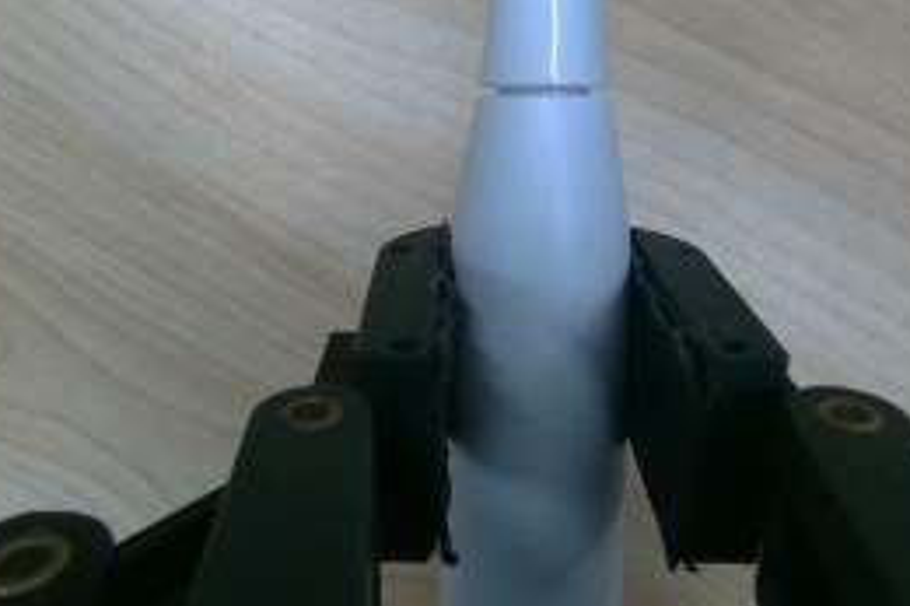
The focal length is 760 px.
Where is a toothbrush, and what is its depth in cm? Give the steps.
Location: (533, 583)
Opposite edges: (452, 239), (627, 244)
Size in the image = √((627 − 452)² + (244 − 239)²) = 175 px
Actual size ≈ 2.1 cm
Distance = focal length × actual size / size in the image = 760 × 2.1 / 175 = 9.1 cm
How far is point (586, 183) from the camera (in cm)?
8.7
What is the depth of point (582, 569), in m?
0.094
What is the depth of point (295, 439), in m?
0.066
